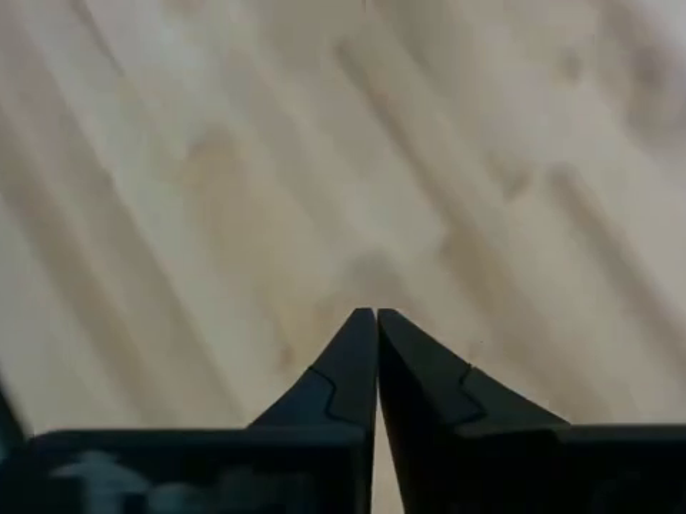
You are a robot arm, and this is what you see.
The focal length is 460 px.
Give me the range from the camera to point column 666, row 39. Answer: Maybe 301 mm.
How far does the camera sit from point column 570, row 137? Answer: I'd estimate 302 mm.
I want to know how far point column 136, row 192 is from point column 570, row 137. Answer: roughly 296 mm
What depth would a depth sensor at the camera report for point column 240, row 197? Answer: I'd estimate 317 mm.
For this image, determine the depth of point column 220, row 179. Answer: 319 mm from the camera.
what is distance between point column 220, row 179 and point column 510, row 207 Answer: 195 mm or so.
